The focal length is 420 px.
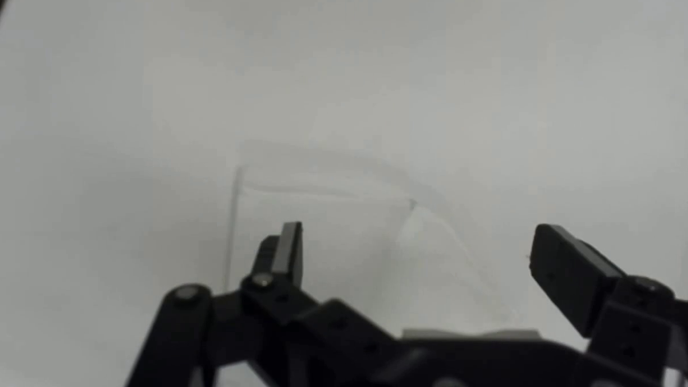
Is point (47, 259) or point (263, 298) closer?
point (263, 298)

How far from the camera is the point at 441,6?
0.294m

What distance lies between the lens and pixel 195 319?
0.096 meters

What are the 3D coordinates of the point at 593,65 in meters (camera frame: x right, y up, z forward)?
(0.216, 0.111, 0.367)

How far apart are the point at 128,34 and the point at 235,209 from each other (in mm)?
106

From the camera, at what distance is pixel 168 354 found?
3.39 inches

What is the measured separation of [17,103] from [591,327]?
25.1 cm

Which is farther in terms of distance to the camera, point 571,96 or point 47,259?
point 571,96

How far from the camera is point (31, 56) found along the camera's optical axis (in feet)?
0.638

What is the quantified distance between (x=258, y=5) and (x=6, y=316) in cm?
20.4

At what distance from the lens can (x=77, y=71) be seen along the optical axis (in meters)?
0.203

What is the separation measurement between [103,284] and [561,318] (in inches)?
14.00

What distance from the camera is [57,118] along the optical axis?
0.200 metres

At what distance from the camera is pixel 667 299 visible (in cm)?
11.5

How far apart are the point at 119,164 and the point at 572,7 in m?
0.362

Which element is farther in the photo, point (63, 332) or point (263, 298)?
point (63, 332)

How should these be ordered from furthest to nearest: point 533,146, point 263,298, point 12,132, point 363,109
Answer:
point 533,146
point 363,109
point 12,132
point 263,298

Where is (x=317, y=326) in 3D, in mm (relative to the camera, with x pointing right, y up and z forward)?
(-6, -28, 90)

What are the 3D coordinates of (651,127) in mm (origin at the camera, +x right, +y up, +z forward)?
(296, 64, 411)

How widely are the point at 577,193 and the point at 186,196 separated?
1.056 ft

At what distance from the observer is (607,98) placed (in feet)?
1.241

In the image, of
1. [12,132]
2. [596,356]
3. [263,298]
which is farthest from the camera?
[12,132]

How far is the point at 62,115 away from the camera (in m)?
0.201
